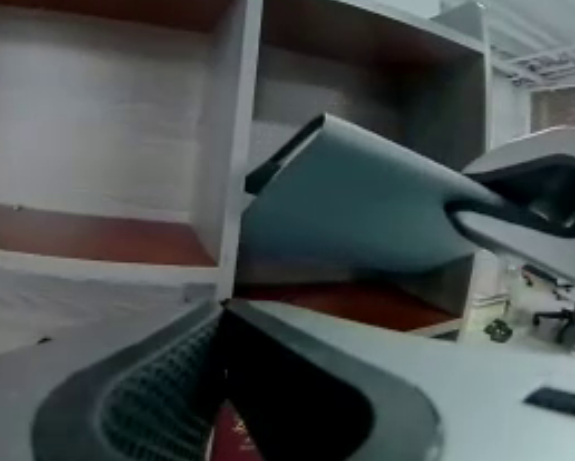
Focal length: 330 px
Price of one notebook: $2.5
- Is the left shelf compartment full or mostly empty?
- Mostly empty
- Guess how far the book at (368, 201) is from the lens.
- 8.5 in
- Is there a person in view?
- No, there is no person in view.
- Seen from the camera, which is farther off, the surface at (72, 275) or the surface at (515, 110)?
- The surface at (515, 110)
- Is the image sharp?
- No, the image looks soft and somewhat blurry.
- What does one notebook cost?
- $2.5
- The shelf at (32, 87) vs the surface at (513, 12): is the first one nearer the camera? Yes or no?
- Yes
